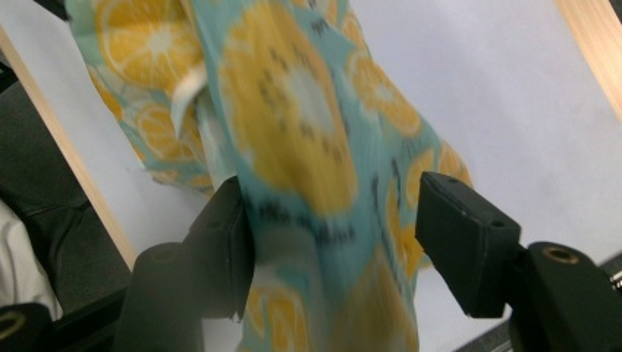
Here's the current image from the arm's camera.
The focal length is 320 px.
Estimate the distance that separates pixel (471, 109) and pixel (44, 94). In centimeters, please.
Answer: Approximately 44cm.
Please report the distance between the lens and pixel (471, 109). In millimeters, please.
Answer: Close to 326mm.
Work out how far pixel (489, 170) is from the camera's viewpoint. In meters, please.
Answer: Depth: 0.33m.
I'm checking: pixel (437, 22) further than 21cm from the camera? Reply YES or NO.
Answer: YES
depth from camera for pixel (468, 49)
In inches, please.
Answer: 13in from the camera.
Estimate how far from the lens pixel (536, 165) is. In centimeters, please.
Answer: Approximately 33cm.
